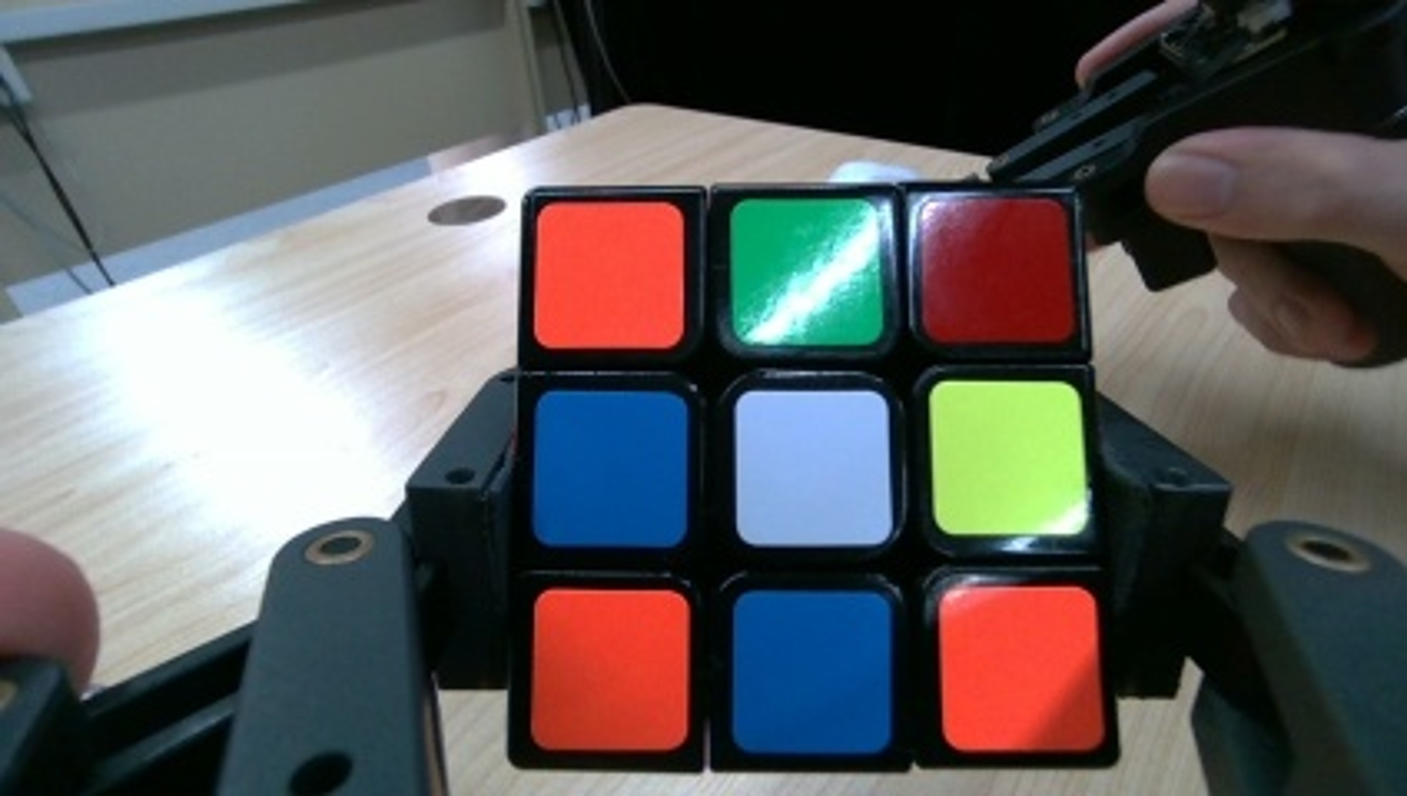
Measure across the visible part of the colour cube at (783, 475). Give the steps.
True size: about 6.1 cm
Endpoints: (516, 475), (1093, 475)
Apparent size = 1093 - 516 = 577 px
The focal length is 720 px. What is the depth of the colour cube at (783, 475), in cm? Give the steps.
Depth = focal length * true size / apparent size = 720 * 6.1 / 577 = 7.6 cm
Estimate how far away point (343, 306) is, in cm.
36.1
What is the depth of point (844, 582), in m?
0.07
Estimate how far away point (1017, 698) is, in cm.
7.3
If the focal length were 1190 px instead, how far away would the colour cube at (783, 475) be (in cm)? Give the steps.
Depth = focal length * true size / apparent size = 1190 * 6.1 / 577 = 12.6 cm
